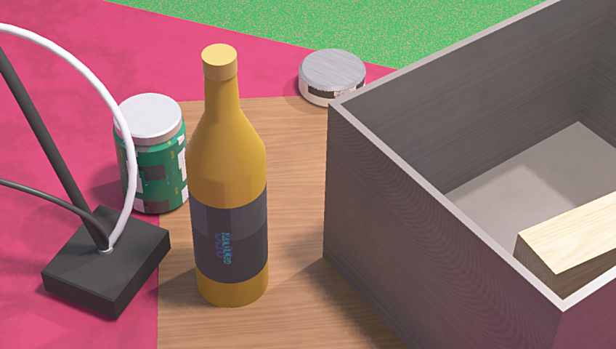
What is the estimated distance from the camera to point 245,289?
3.357 ft

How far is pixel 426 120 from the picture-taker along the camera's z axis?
1.04 m

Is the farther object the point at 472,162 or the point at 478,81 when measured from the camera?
the point at 472,162

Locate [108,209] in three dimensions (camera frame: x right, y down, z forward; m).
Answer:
(-0.217, 0.038, 1.091)

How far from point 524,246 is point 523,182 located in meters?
0.17

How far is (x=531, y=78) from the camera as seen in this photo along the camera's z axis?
44.06 inches

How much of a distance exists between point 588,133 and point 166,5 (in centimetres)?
174.9

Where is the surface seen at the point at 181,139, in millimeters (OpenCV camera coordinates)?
(-137, -38, 1078)

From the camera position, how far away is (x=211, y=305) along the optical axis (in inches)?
41.00

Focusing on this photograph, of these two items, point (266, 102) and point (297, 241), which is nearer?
point (297, 241)

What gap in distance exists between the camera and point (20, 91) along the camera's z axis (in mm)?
920

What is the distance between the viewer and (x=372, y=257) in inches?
39.08

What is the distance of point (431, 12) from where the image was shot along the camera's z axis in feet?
9.05

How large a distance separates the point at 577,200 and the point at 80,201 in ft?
1.83

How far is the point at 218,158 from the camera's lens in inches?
35.46

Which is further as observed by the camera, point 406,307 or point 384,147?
point 406,307
